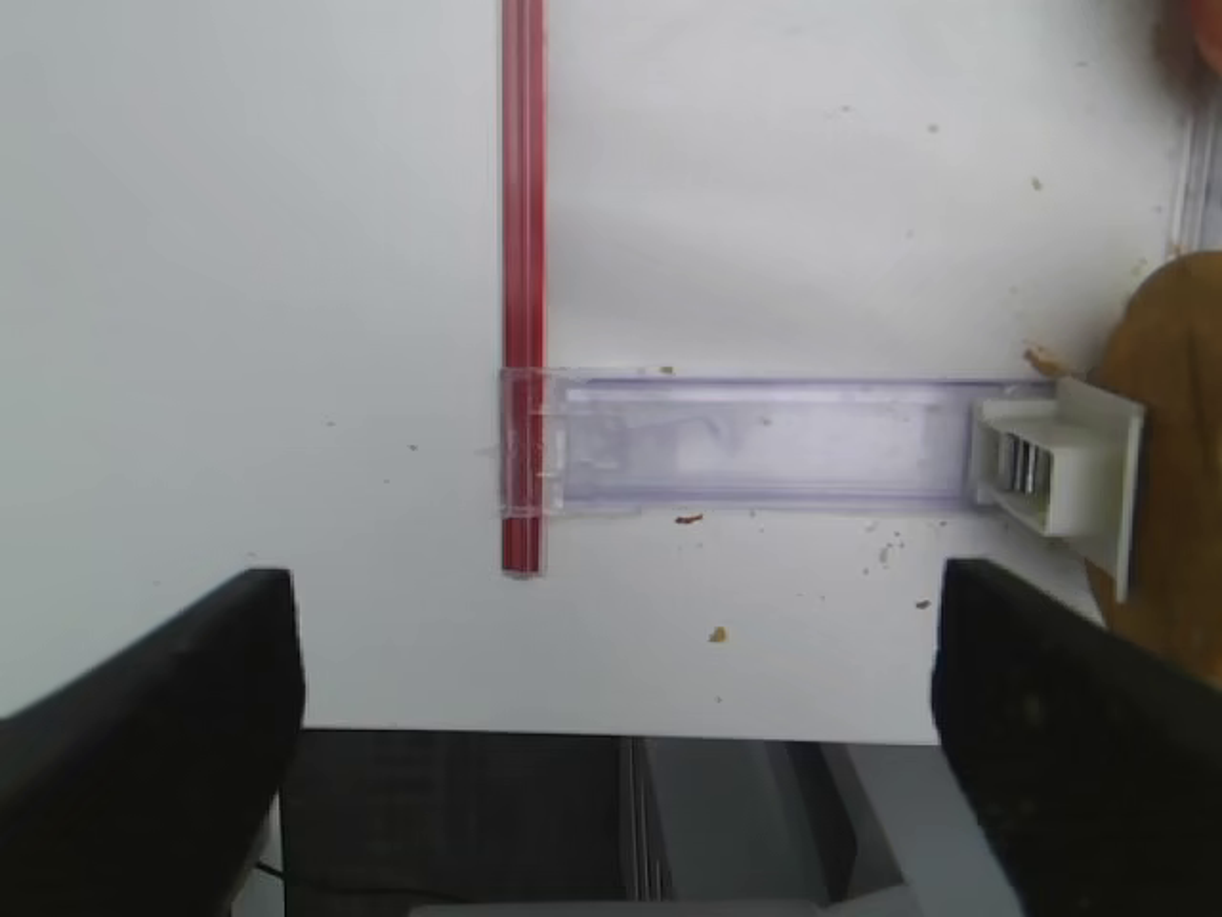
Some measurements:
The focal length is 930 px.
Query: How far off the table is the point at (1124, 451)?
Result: 0.050 m
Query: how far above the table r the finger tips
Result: 0.126 m
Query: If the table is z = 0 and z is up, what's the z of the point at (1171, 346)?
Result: 0.053 m
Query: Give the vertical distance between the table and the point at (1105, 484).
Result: 0.048 m
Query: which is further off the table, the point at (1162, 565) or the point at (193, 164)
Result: The point at (1162, 565)
